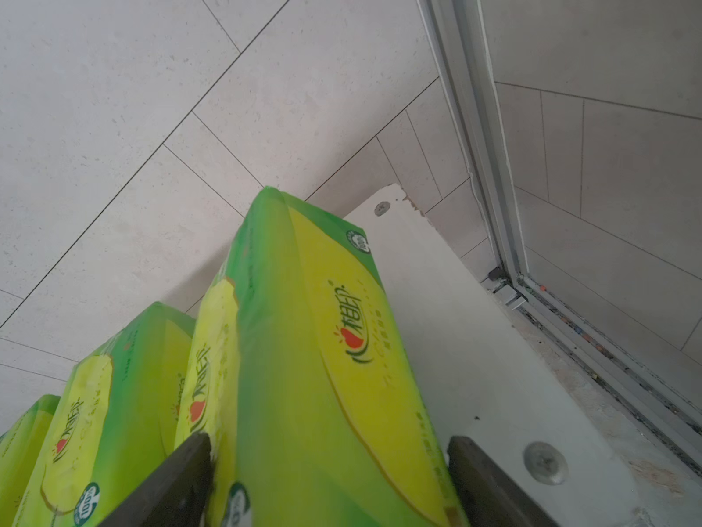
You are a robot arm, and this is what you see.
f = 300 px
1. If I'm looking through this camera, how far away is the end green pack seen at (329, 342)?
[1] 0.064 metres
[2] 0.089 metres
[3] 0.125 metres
2
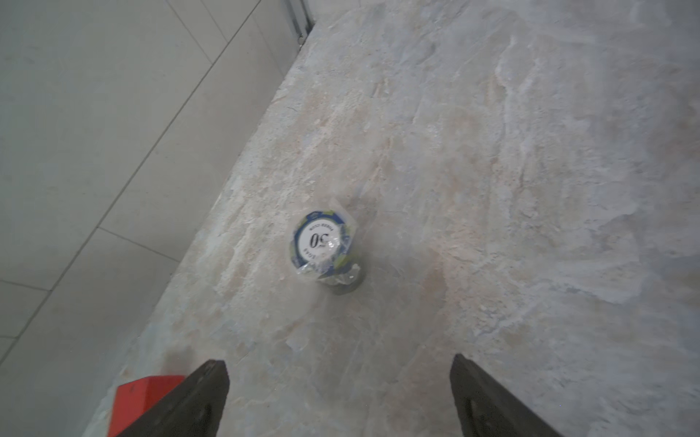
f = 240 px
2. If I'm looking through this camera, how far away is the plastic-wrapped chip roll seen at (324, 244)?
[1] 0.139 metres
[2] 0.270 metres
1
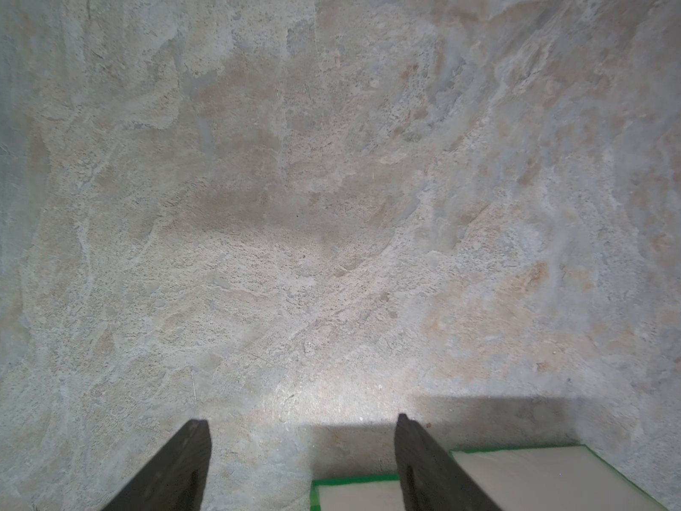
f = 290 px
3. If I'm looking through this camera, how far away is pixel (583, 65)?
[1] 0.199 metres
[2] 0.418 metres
1
